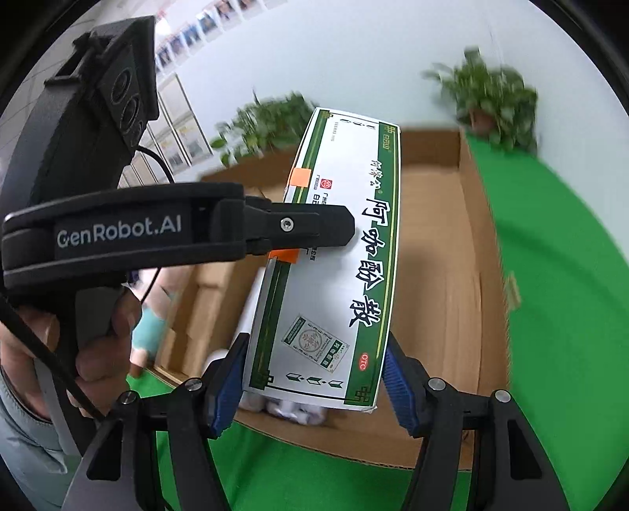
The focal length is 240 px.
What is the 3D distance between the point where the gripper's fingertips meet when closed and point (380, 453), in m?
0.112

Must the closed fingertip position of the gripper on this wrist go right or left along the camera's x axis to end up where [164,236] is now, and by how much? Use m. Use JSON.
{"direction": "left", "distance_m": 0.040}

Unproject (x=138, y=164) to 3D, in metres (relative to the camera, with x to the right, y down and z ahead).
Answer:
(-1.617, -1.002, 1.660)

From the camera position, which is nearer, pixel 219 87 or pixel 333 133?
pixel 333 133

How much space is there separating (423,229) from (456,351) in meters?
0.140

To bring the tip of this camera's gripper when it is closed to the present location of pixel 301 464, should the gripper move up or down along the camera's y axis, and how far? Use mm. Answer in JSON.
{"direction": "down", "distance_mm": 151}

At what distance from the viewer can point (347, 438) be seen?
170 mm

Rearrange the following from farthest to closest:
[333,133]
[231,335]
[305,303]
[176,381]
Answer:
[231,335] > [176,381] > [333,133] > [305,303]

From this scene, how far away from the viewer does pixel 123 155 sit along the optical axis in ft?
0.377

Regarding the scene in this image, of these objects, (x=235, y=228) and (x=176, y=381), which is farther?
(x=176, y=381)

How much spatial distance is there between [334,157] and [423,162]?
0.730 feet

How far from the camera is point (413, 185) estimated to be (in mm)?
284

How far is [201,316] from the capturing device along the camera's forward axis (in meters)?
0.281

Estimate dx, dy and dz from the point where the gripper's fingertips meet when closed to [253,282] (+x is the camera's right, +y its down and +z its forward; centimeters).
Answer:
(-7.6, -2.4, 17.4)

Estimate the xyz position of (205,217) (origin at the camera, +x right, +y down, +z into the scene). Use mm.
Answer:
(-30, -15, 62)

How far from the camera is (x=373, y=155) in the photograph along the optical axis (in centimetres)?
13.9

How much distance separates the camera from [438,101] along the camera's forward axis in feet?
2.514

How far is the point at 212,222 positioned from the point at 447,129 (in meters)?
0.307

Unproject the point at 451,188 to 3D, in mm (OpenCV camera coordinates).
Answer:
(179, -108, 260)

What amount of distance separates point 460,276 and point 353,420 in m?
0.176

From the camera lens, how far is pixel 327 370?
3.99 inches

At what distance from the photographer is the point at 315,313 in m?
0.109

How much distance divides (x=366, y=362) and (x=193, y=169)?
1855 millimetres

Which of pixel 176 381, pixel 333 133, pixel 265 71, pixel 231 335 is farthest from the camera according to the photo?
pixel 265 71

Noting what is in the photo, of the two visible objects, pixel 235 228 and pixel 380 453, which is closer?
pixel 235 228

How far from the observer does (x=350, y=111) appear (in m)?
0.951

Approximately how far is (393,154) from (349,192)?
50 mm
